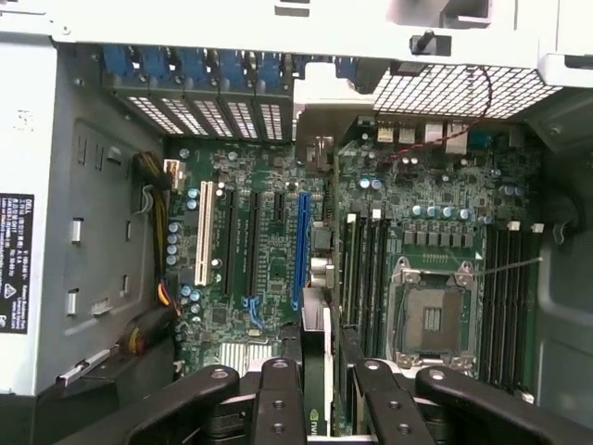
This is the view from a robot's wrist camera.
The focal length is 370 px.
From this vantage point, how far off is the spot at pixel (261, 331)? No need to be exact.
Answer: 31 cm
Depth of the spot at pixel (159, 213) from the viewer? No need to be exact.
Answer: 29 cm
Find the real distance, not the image one, between the spot at pixel (454, 339) and the spot at pixel (30, 56). No need to be exact.
Answer: 34 cm
Please determine whether the spot at pixel (30, 56) is closer to the camera than the spot at pixel (205, 93). Reply YES or NO.
Answer: YES
